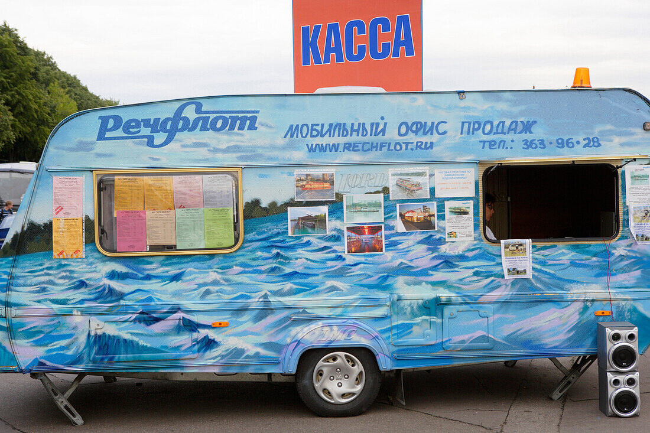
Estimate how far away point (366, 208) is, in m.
5.316
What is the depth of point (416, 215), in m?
5.344
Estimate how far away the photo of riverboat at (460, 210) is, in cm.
535.5
